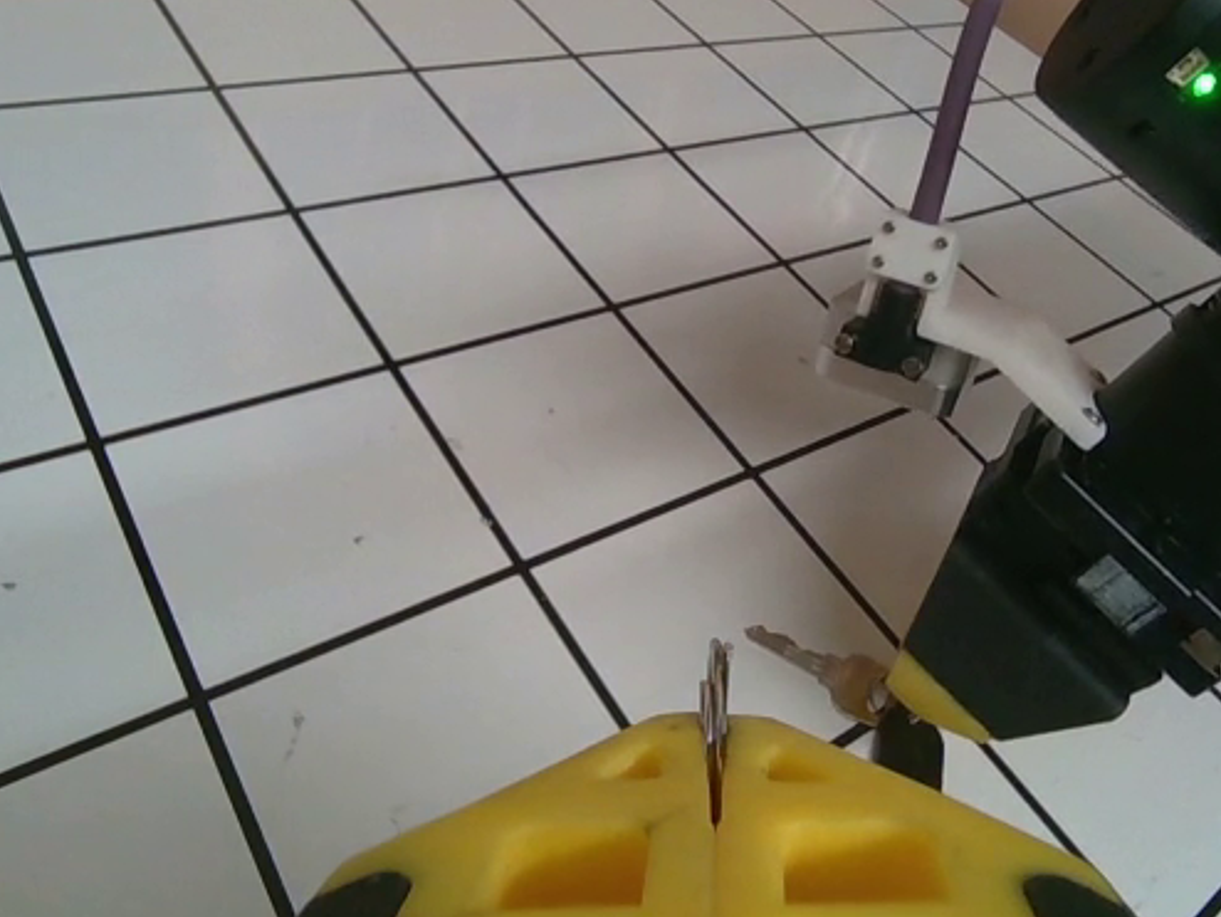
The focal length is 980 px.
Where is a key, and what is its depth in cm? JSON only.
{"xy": [853, 678], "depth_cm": 31.9}
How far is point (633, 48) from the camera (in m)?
0.59
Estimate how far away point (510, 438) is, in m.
0.35
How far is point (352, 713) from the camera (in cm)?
27.0
